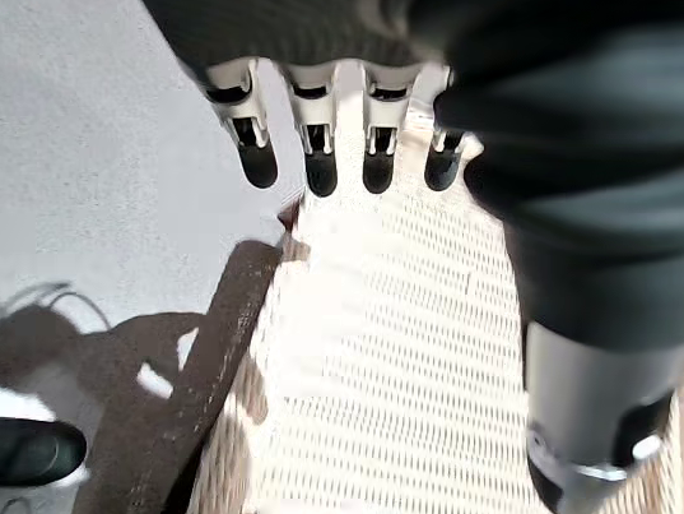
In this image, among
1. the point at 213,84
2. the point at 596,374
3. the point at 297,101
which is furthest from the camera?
the point at 297,101

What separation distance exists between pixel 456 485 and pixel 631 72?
1.037 ft

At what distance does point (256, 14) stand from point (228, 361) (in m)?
0.50

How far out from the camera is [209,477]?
7.47 inches

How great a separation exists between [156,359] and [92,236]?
16.6 centimetres

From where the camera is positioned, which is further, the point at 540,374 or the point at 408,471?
the point at 408,471

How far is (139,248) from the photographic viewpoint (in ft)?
1.65

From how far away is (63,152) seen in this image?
49.0 cm

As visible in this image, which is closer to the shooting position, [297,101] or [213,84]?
[213,84]

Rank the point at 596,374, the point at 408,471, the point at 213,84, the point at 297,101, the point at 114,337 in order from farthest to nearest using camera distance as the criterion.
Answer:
1. the point at 114,337
2. the point at 408,471
3. the point at 297,101
4. the point at 213,84
5. the point at 596,374

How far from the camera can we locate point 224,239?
573mm

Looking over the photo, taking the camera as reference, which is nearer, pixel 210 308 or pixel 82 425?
pixel 82 425

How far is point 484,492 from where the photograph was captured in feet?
0.99

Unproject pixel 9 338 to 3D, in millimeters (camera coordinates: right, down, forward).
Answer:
(-352, 86, 406)

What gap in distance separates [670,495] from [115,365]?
554mm

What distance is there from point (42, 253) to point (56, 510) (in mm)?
278

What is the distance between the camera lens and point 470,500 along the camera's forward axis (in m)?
0.29

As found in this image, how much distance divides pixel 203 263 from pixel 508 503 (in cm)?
44.3

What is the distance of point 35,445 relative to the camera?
37.6cm

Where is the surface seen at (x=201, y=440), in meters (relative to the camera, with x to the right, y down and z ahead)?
(-0.176, 0.230, 0.476)

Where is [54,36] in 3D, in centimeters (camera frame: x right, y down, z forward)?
(-36.7, -27.9, 52.7)

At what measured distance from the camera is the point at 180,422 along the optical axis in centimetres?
46.8

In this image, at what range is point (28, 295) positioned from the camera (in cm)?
42.6
